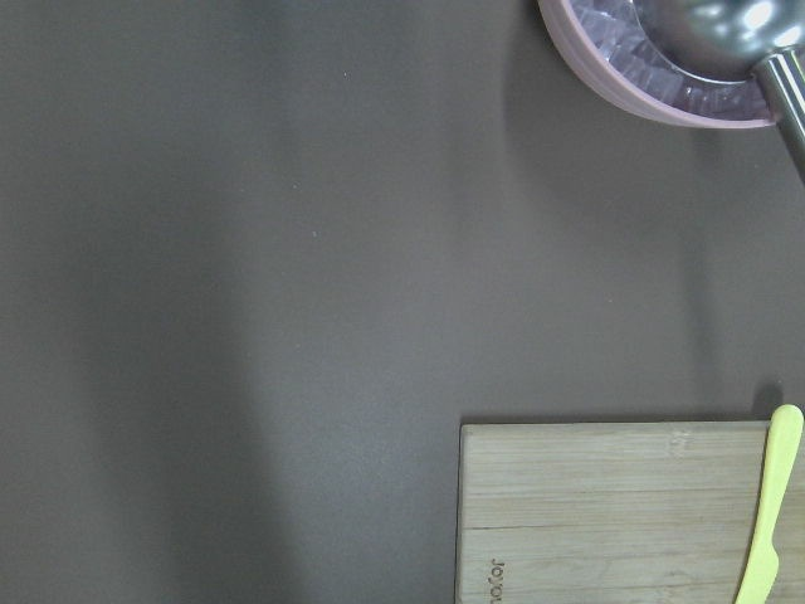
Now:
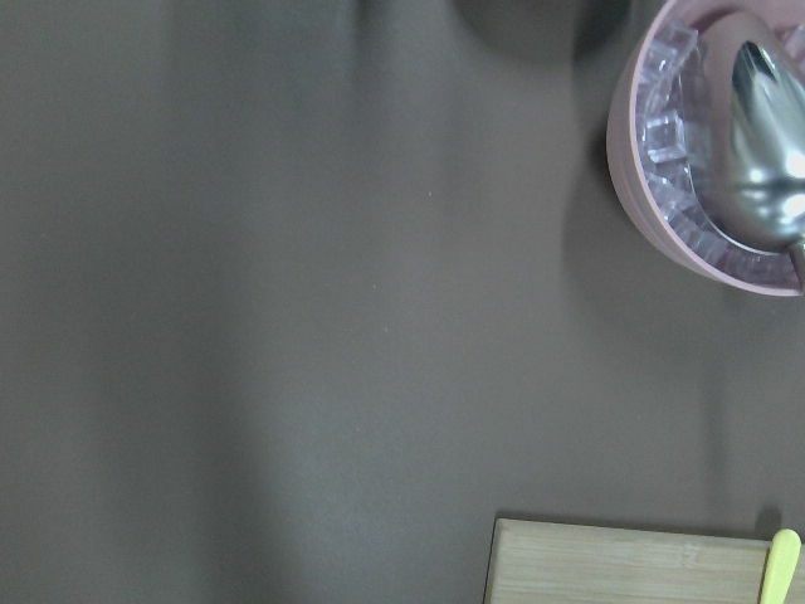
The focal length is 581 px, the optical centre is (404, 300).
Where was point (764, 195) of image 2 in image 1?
[720, 9]
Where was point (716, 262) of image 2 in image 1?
[673, 102]
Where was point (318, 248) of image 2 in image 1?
[226, 150]
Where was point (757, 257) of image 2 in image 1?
[721, 91]
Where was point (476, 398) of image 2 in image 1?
[424, 298]
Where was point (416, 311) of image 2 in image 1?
[346, 209]
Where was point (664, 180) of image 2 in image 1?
[603, 14]
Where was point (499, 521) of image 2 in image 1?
[464, 427]
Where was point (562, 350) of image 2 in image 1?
[516, 235]
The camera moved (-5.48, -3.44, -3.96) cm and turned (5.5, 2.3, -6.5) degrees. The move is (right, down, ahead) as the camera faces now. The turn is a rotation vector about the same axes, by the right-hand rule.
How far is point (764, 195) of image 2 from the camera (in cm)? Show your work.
In image 1: (720, 9)
Lens distortion: small
Without the rotation = (720, 9) rotated by (-5.5, -2.3, 6.5) degrees = (705, 114)
Disparity in y = 114 - 195 = -81 px
Pixels from centre = 114 - 300 = -186 px
Depth = (focal length × move down - pixels from centre × move ahead) / disparity = (581 × (-3.44) - (-186) × (-3.96)) / (-81) = (-1998.64 - 736.56) / (-81) = -2735.2 / (-81) = 33.8 cm
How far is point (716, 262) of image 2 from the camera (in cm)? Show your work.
In image 1: (673, 102)
Lens distortion: small
Without the rotation = (673, 102) rotated by (-5.5, -2.3, 6.5) degrees = (656, 194)
Disparity in y = 194 - 262 = -68 px
Pixels from centre = 194 - 300 = -106 px
Depth = (focal length × move down - pixels from centre × move ahead) / disparity = (581 × (-3.44) - (-106) × (-3.96)) / (-68) = (-1998.64 - 419.76) / (-68) = -2418.4 / (-68) = 35.6 cm
